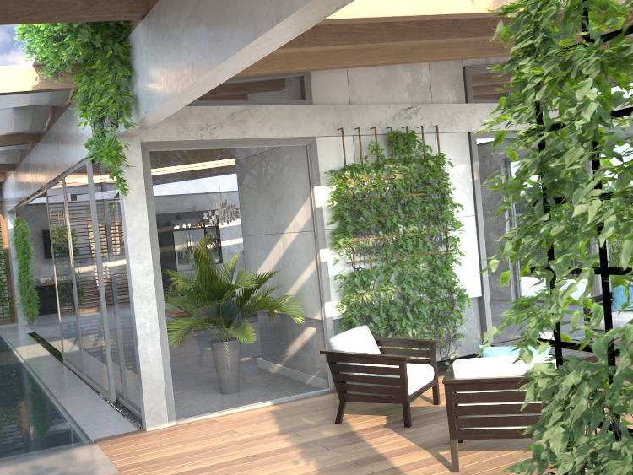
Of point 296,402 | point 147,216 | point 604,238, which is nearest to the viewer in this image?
point 604,238

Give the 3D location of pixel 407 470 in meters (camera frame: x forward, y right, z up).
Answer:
(5.14, 0.63, -1.61)

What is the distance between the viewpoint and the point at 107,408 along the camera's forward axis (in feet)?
26.5

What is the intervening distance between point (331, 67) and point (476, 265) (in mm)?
2958

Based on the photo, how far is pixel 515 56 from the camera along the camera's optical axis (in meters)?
2.21

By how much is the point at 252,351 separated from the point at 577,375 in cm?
551

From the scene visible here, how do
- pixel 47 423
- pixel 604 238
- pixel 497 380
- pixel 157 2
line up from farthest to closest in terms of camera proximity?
pixel 47 423 → pixel 157 2 → pixel 497 380 → pixel 604 238

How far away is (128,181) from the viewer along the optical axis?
21.3ft

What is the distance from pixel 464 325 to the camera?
8.64 metres

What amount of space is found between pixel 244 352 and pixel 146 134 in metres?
2.29

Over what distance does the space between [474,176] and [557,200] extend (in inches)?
258

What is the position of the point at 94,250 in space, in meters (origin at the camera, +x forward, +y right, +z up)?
(8.41, -2.49, -0.14)

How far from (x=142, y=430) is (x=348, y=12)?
4.15 m

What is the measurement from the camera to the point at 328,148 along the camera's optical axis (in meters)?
7.82

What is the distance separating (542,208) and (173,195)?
5.29 meters

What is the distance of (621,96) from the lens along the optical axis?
80.0 inches

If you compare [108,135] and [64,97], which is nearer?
[108,135]

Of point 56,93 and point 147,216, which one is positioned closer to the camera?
point 147,216

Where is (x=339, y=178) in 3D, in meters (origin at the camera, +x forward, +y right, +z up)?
(7.71, 0.24, 0.61)

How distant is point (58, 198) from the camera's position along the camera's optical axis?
34.2ft

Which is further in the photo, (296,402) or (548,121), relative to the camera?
(296,402)

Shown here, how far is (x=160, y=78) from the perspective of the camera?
17.6 feet

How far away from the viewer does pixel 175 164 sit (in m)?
7.11
